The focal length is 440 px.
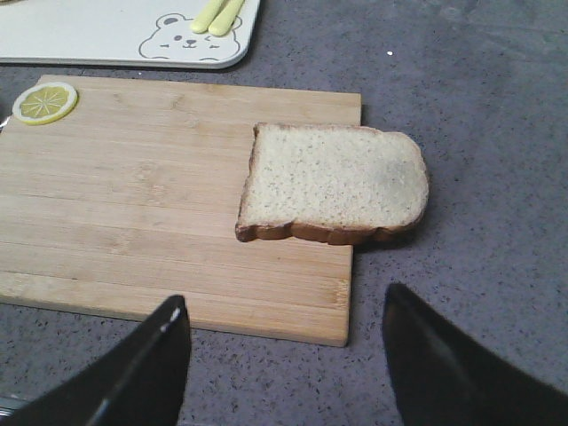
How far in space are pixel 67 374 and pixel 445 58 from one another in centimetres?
45.1

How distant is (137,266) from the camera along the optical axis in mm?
315

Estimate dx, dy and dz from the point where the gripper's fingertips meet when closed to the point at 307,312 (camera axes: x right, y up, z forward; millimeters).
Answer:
(14, -41, 171)

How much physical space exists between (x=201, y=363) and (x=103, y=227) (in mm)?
130

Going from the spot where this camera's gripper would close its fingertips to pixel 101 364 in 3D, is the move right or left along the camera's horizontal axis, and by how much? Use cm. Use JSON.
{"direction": "left", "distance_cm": 3.6}

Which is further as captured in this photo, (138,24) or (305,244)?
(138,24)

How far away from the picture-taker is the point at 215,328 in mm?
294

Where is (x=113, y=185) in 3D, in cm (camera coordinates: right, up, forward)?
(-13.8, 1.4, 36.1)

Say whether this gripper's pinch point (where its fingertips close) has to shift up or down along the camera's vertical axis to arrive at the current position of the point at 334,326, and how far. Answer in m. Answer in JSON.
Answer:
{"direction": "down", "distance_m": 0.047}

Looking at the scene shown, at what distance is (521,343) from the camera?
0.937 feet

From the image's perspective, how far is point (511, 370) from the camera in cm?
7.4

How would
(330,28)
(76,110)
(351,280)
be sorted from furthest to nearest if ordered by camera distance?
(330,28)
(76,110)
(351,280)

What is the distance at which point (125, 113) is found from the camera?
41.4 cm

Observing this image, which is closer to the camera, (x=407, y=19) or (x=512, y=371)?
(x=512, y=371)

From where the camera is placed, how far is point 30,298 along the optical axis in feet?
1.000

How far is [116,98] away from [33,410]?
402 mm

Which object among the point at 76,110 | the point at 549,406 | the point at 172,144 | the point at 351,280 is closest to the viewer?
the point at 549,406

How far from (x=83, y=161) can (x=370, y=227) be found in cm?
24.9

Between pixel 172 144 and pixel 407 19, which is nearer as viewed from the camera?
pixel 172 144

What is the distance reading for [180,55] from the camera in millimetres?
486

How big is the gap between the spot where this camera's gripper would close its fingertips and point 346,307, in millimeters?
181

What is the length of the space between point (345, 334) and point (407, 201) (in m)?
0.107

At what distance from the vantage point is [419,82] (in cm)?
44.8

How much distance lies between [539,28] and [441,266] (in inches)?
13.59

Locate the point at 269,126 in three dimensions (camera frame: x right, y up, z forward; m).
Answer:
(-0.010, 0.065, 0.370)

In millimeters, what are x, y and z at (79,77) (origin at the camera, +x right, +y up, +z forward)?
(-205, 127, 448)

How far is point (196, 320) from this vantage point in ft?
0.950
